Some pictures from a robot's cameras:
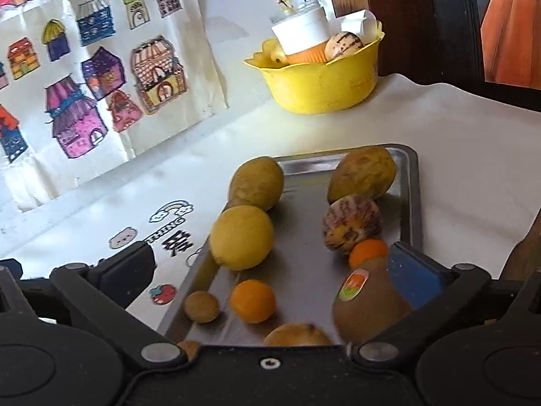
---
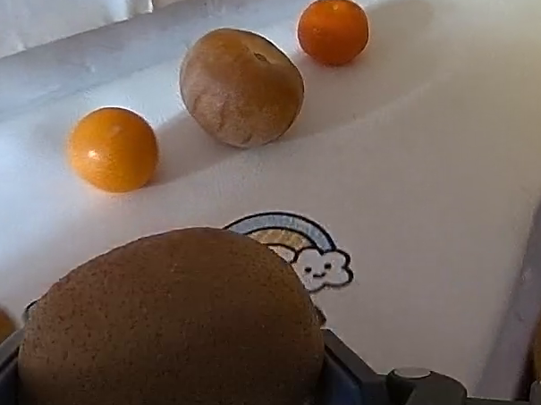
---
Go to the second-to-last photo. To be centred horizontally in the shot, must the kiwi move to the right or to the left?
left

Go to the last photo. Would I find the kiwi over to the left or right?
left

